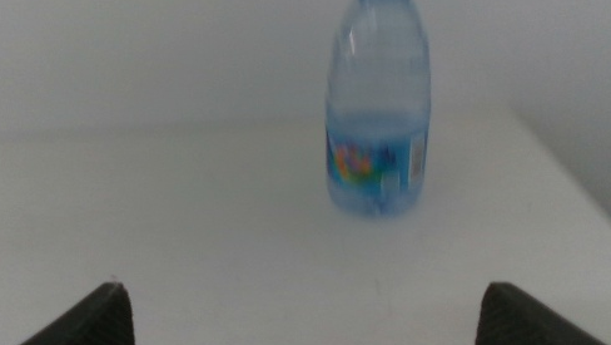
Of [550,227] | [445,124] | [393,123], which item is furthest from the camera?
[445,124]

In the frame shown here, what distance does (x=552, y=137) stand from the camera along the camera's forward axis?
0.561 meters

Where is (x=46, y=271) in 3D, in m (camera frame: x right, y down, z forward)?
(-0.162, 0.062, 0.348)

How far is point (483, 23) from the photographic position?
500 mm

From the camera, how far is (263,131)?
51.4 cm

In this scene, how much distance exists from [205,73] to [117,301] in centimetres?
42.2

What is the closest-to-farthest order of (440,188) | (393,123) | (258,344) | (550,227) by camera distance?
(258,344) → (393,123) → (550,227) → (440,188)

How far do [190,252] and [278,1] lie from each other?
0.233 metres

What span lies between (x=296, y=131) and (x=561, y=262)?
0.246m

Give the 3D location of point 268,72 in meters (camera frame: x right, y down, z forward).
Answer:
(-0.033, -0.090, 0.510)

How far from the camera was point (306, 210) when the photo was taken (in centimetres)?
40.0

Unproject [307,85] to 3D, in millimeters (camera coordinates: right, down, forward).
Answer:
(2, -79, 519)

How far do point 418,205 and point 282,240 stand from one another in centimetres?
10.2

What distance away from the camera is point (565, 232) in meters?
0.376

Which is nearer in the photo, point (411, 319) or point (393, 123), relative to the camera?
point (411, 319)

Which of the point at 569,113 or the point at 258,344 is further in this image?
the point at 569,113

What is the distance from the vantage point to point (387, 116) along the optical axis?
0.341 metres

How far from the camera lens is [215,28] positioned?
486 millimetres

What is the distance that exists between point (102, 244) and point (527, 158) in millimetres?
328

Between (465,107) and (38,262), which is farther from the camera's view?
(465,107)

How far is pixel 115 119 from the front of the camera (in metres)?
0.525

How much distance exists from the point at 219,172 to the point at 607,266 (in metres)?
0.273

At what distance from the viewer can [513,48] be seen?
1.683 feet
